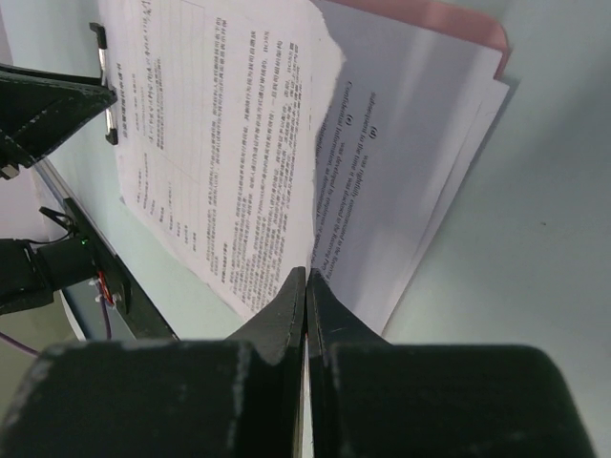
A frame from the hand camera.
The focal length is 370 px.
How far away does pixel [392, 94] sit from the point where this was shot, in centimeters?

Depth: 14.0 centimeters.

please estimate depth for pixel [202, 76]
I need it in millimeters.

The depth is 230 millimeters.

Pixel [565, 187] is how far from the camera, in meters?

The camera is 0.109 meters from pixel [565, 187].

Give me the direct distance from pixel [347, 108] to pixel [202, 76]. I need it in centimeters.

Just about 11.6 centimeters.

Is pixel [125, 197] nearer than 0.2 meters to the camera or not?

no

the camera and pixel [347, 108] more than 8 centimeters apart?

yes

